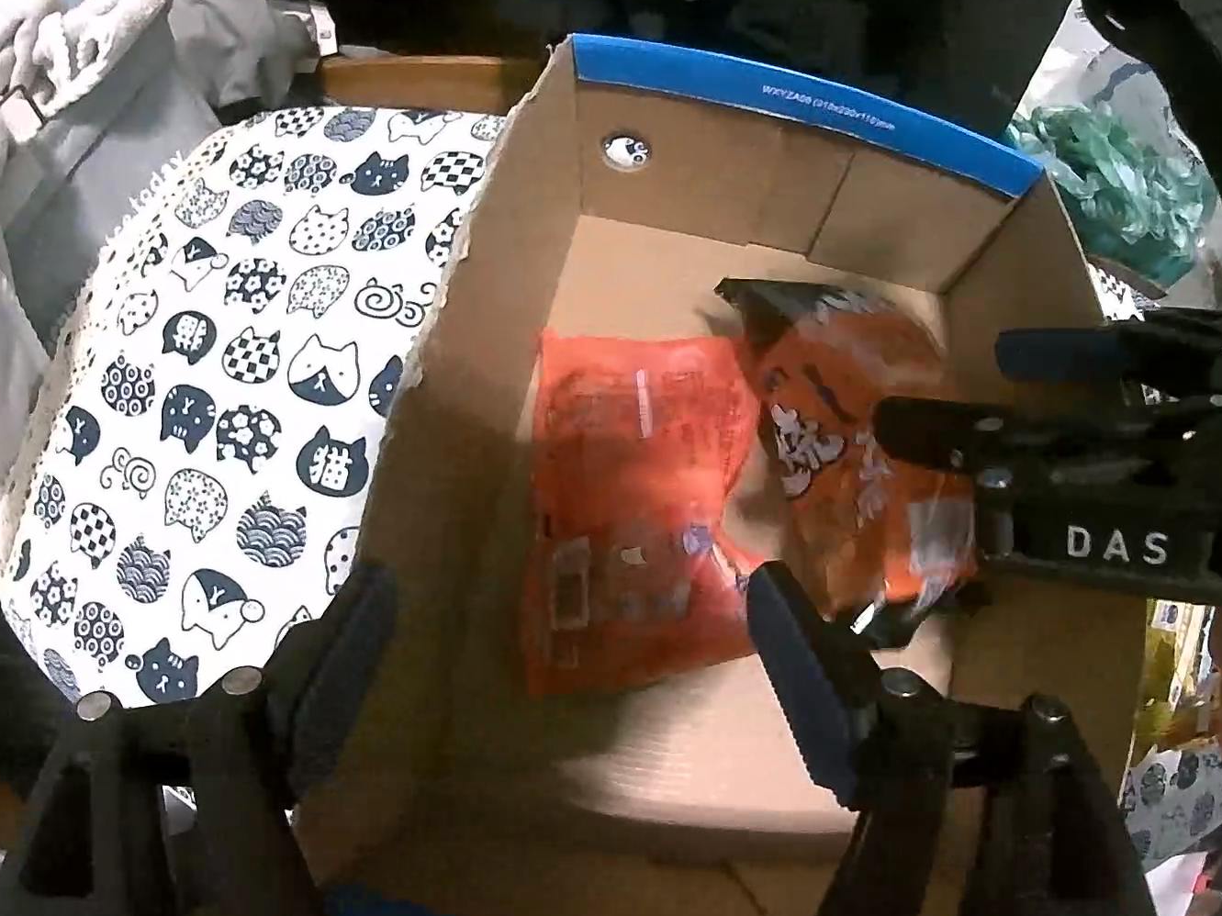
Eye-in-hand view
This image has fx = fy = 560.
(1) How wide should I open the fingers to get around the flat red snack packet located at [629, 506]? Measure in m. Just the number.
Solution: 0.068
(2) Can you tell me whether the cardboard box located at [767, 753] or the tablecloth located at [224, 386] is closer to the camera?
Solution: cardboard box
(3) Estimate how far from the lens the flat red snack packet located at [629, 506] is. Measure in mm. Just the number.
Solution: 193
